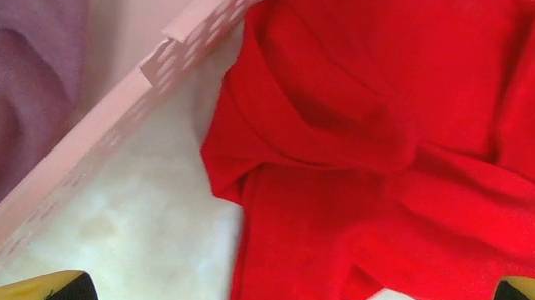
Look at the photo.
Drag the red cloth near column 414, row 137 horizontally toward the nearest side edge of the frame. Which of its sides is at the back, right or left?
left
Suppose the lens faces south horizontally: is the red cloth near column 414, row 137 more to the east or west of the image centre?
west
